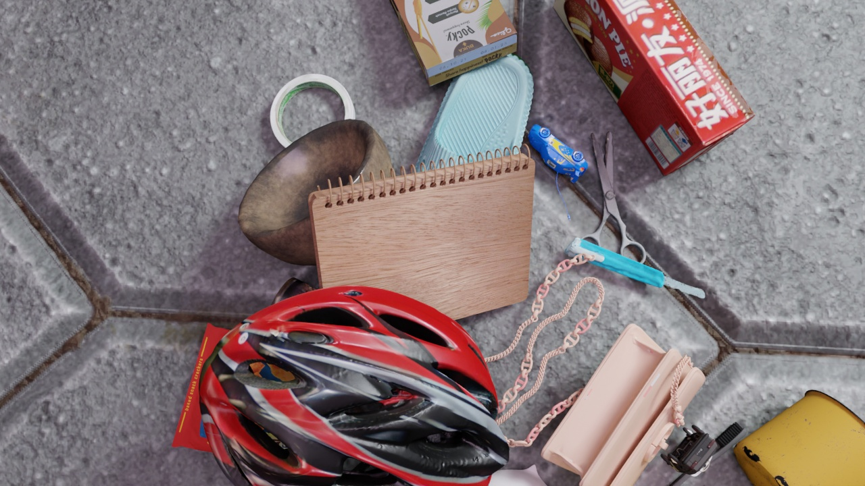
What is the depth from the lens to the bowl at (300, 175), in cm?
62.0
